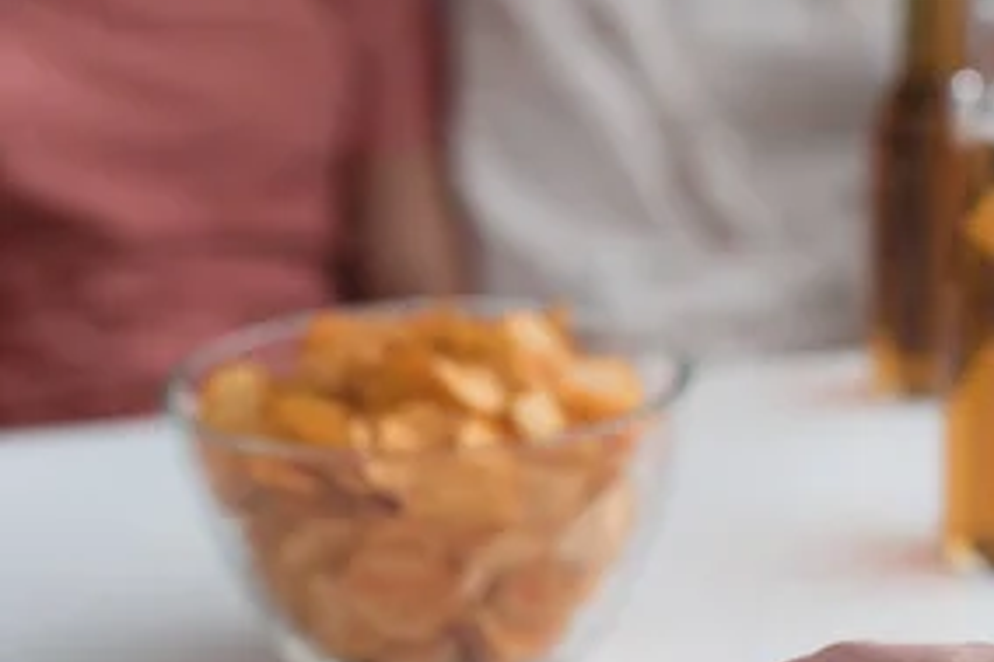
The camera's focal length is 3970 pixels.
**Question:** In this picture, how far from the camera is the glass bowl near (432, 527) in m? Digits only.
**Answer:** 1.40

